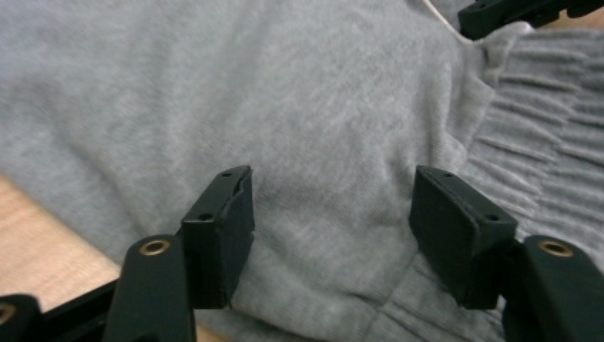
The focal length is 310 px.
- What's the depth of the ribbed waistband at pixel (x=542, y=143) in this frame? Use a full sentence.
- The estimated depth of the ribbed waistband at pixel (x=542, y=143) from the camera is 118 millimetres.
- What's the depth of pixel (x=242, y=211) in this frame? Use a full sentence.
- The estimated depth of pixel (x=242, y=211) from the camera is 86 millimetres.
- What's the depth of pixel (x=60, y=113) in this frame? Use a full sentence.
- The estimated depth of pixel (x=60, y=113) from the camera is 112 millimetres.
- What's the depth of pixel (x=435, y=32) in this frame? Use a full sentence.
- The estimated depth of pixel (x=435, y=32) from the camera is 169 millimetres.
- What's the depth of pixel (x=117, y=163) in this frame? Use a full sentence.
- The estimated depth of pixel (x=117, y=163) from the camera is 101 millimetres.
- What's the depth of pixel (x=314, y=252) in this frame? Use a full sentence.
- The estimated depth of pixel (x=314, y=252) from the camera is 96 millimetres.
